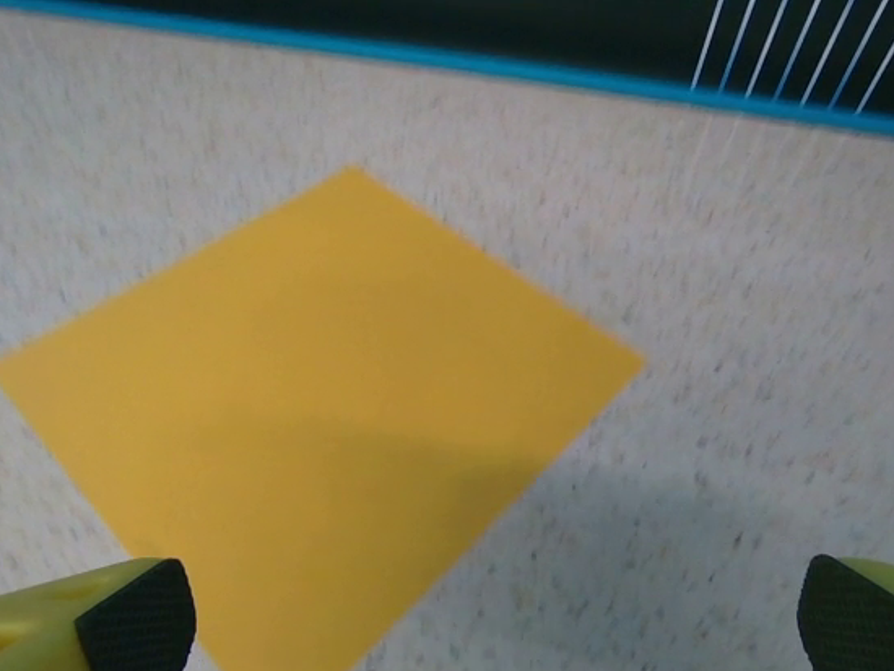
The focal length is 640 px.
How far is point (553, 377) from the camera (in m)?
0.260
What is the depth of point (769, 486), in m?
0.235
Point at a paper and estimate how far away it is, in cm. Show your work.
Pixel: (301, 413)
Edge pixels: (132, 553), (499, 265)
Size in pixels = √((499 - 132)² + (553 - 265)²) = 467 px
True size ≈ 18.5 cm
Distance from the camera = focal length × true size / size in pixels = 640 × 18.5 / 467 = 25.4 cm
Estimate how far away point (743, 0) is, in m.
0.373
